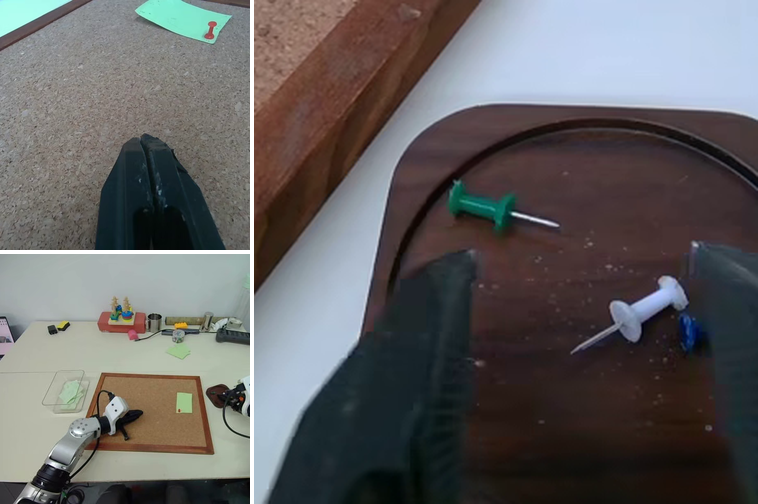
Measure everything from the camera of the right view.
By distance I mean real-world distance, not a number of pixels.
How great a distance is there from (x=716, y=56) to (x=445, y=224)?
8.3 centimetres

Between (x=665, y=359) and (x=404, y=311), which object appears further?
(x=665, y=359)

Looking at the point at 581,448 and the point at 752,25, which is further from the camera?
the point at 752,25

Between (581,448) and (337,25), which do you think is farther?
(337,25)

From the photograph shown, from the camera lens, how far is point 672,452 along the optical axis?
0.109m

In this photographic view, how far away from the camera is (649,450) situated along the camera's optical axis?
0.109 metres

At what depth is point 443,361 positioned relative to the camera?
70 mm

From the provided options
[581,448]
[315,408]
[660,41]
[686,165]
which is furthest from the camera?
[660,41]

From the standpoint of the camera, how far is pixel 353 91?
13.9 cm

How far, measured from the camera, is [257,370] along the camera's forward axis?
0.124 meters

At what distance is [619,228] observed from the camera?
4.97 inches

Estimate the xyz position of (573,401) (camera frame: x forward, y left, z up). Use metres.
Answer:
(0.112, -0.011, -0.025)

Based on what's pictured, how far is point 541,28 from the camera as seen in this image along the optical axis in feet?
0.534

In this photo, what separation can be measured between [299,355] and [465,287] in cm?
5.6

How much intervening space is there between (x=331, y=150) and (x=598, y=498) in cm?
8.6

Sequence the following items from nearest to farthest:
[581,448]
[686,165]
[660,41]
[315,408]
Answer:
[315,408]
[581,448]
[686,165]
[660,41]

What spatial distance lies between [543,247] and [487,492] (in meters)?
0.045

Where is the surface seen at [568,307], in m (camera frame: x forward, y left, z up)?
(0.120, -0.011, -0.010)

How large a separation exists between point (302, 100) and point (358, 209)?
0.027 m

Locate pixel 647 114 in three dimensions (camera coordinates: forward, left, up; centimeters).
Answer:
(13.6, -3.0, 3.0)

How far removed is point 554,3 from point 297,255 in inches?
3.66

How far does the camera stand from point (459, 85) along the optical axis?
155mm

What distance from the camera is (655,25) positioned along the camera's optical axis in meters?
0.162
